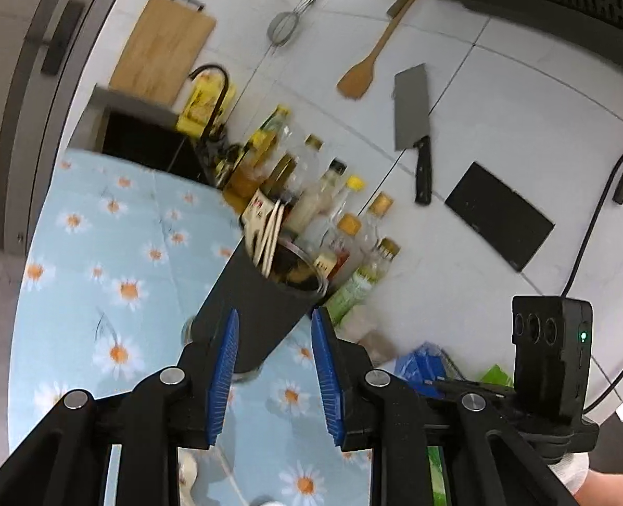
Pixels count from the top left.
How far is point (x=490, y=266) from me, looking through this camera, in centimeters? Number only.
43.3
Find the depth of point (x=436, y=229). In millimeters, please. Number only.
508
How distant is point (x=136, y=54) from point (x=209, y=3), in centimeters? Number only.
30.8
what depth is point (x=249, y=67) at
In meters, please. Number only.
1.049
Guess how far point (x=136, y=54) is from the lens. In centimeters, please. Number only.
79.7
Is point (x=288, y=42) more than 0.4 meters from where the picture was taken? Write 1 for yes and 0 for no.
1
